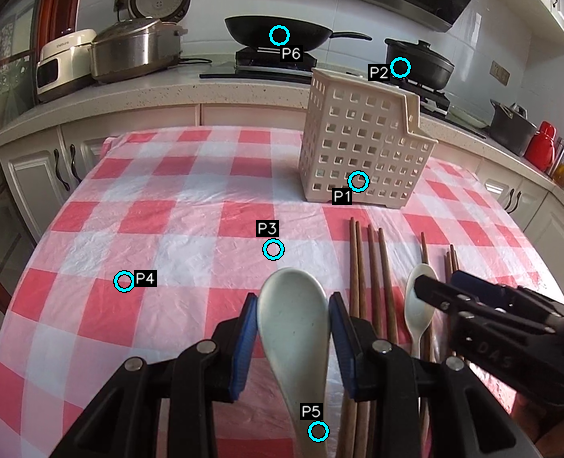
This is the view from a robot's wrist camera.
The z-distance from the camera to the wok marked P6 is 48.5 cm.
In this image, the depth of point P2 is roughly 58.4 cm.
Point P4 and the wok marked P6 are 62.5 cm apart.
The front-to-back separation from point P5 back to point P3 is 14.8 cm.
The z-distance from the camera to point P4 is 18.1 cm.
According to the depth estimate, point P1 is 27.4 cm from the camera.
